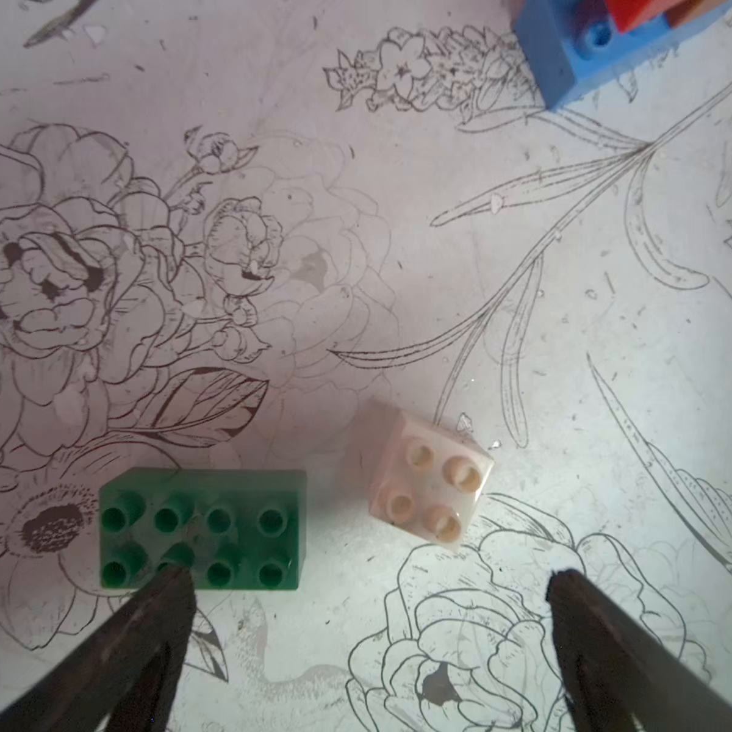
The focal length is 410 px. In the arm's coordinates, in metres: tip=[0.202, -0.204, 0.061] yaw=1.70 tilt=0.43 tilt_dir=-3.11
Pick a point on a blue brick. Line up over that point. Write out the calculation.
Blue brick: pixel (569, 57)
Where the gripper would land: (370, 521)
Error right in the image ≈ 0.062 m
Error up in the image ≈ 0.137 m
Image right, in the arm's axes = (cos(yaw), sin(yaw)) = (cos(1.70), sin(1.70)) = (-0.129, 0.992)
Image up, in the arm's axes = (-sin(yaw), cos(yaw)) = (-0.992, -0.129)
Move = error right × image right + error up × image up = 0.062 × (-0.129, 0.992) + 0.137 × (-0.992, -0.129) = (-0.144, 0.044) m
Goal = tip + move = (0.202, -0.204) + (-0.144, 0.044) = (0.058, -0.160) m
Distance to move = √((-0.144)² + 0.044²) = 0.151 m
Lined up before moving (within 0.02 m)? 0.151 ≥ 0.02, so no
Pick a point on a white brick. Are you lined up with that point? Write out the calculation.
White brick: pixel (428, 482)
Where the gripper would land: (370, 521)
Error right in the image ≈ 0.019 m
Error up in the image ≈ 0.012 m
Image right, in the arm's axes = (cos(yaw), sin(yaw)) = (cos(1.70), sin(1.70)) = (-0.129, 0.992)
Image up, in the arm's axes = (-sin(yaw), cos(yaw)) = (-0.992, -0.129)
Move = error right × image right + error up × image up = 0.019 × (-0.129, 0.992) + 0.012 × (-0.992, -0.129) = (-0.014, 0.017) m
Goal = tip + move = (0.202, -0.204) + (-0.014, 0.017) = (0.188, -0.187) m
Distance to move = √((-0.014)² + 0.017²) = 0.022 m
Lined up (within 0.02 m)? 0.022 ≥ 0.02, so no
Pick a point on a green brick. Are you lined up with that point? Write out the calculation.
Green brick: pixel (200, 529)
Where the gripper would land: (370, 521)
Error right in the image ≈ -0.054 m
Error up in the image ≈ -0.001 m
Image right, in the arm's axes = (cos(yaw), sin(yaw)) = (cos(1.70), sin(1.70)) = (-0.129, 0.992)
Image up, in the arm's axes = (-sin(yaw), cos(yaw)) = (-0.992, -0.129)
Move = error right × image right + error up × image up = -0.054 × (-0.129, 0.992) + (-0.001) × (-0.992, -0.129) = (0.008, -0.053) m
Goal = tip + move = (0.202, -0.204) + (0.008, -0.053) = (0.210, -0.257) m
Distance to move = √(0.008² + (-0.053)²) = 0.054 m
Lined up (within 0.02 m)? 0.054 ≥ 0.02, so no
